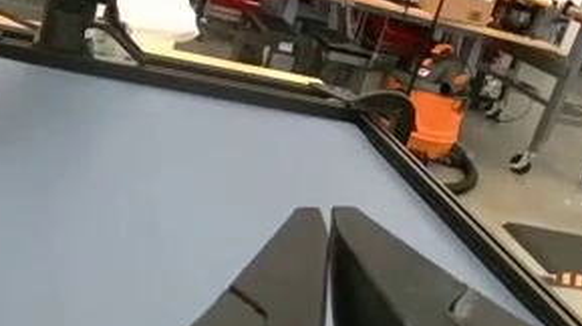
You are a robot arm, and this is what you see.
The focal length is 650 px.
Question: What's the z-distance of the surface at (79, 143) from the camera in centimeters?
Answer: 53.2cm

Question: What distance separates the surface at (51, 222) from the camera in centimeters?
Answer: 41.4cm

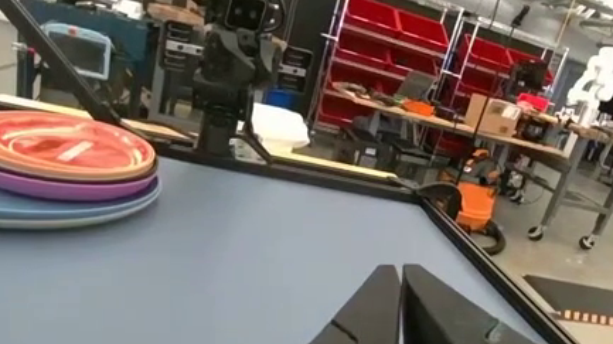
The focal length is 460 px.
Question: What's the z-distance of the surface at (569, 105) from the camera in centimeters?
Answer: 317.8cm

Question: What distance separates the surface at (415, 156) from the camera in centimeters?
Answer: 305.0cm

